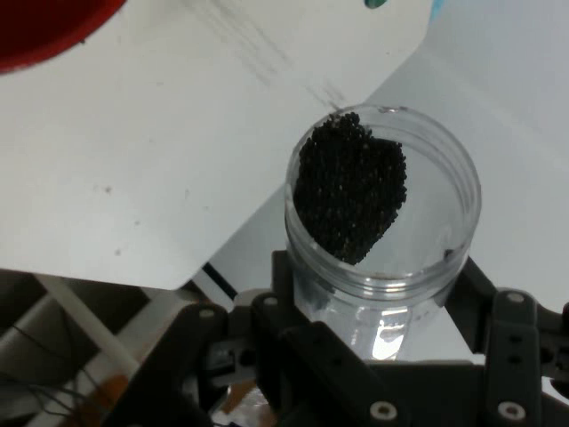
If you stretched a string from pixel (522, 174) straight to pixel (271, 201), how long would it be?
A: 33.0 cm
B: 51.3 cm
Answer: B
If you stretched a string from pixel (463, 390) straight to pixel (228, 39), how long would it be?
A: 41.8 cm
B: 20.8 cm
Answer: A
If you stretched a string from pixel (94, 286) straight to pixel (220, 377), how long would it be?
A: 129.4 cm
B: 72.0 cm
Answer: A
